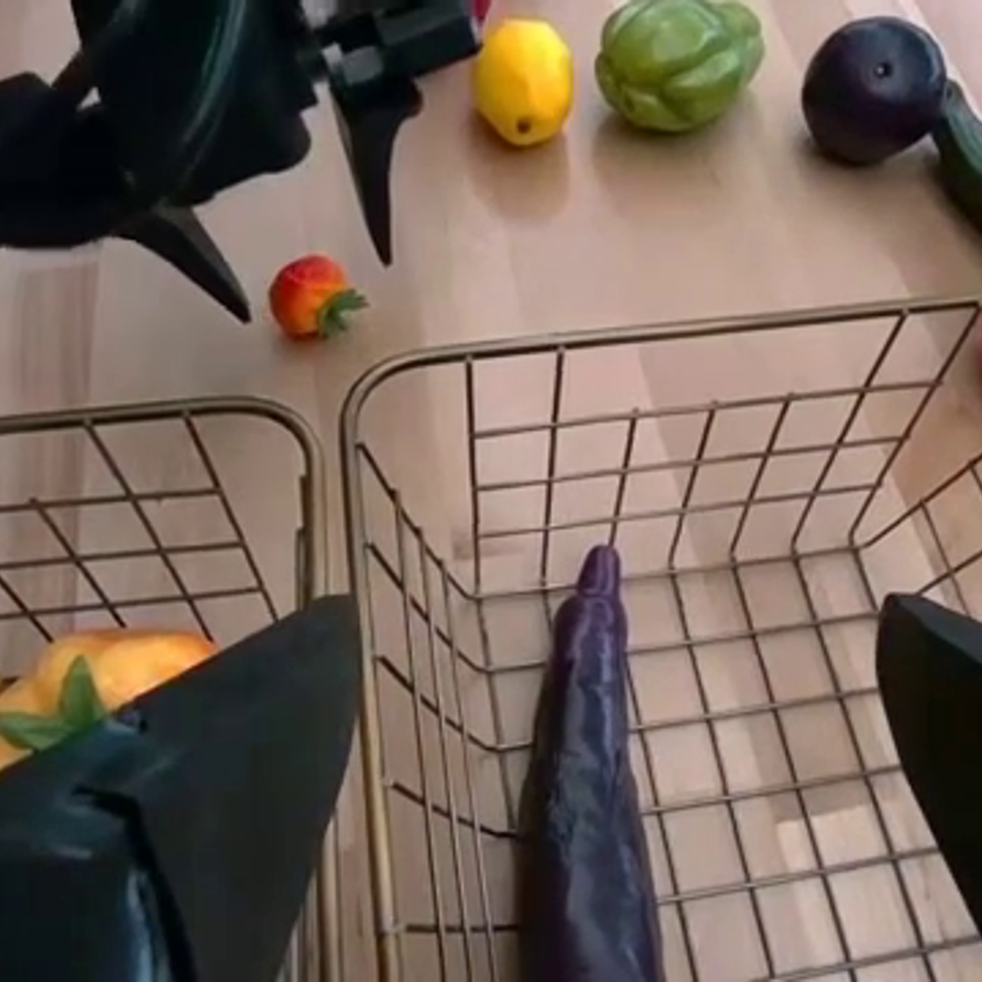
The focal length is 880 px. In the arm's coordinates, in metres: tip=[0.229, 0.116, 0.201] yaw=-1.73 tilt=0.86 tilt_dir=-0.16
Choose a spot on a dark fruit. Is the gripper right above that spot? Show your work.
Dark fruit: pixel (874, 72)
Spot straight below the gripper: (585, 832)
Gap right in the picture ≈ 0.149 m
Gap up in the picture ≈ 0.348 m
Picture right, in the arm's axes = (cos(yaw), sin(yaw)) = (cos(-1.73), sin(-1.73)) = (-0.159, -0.987)
Picture up, in the arm's axes = (-sin(yaw), cos(yaw)) = (0.987, -0.159)
Move = gap right * picture right + gap up * picture up = 0.149 * (-0.159, -0.987) + 0.348 * (0.987, -0.159) = (0.320, -0.202) m
Target = tip + move = (0.229, 0.116) + (0.320, -0.202) = (0.549, -0.086) m
Length of the move = sqrt(0.320^2 + (-0.202)^2) = 0.378 m
Lined up (within 0.02 m)? 0.378 >= 0.02, so no
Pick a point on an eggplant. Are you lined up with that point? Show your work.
Eggplant: pixel (590, 926)
Spot straight below the gripper: (585, 832)
Gap right in the picture ≈ 0.001 m
Gap up in the picture ≈ -0.025 m
Picture right, in the arm's axes = (cos(yaw), sin(yaw)) = (cos(-1.73), sin(-1.73)) = (-0.159, -0.987)
Picture up, in the arm's axes = (-sin(yaw), cos(yaw)) = (0.987, -0.159)
Move = gap right * picture right + gap up * picture up = 0.001 * (-0.159, -0.987) + (-0.025) * (0.987, -0.159) = (-0.025, 0.003) m
Target = tip + move = (0.229, 0.116) + (-0.025, 0.003) = (0.204, 0.119) m
Length of the move = sqrt((-0.025)^2 + 0.003^2) = 0.025 m
Lined up (within 0.02 m)? 0.025 >= 0.02, so no
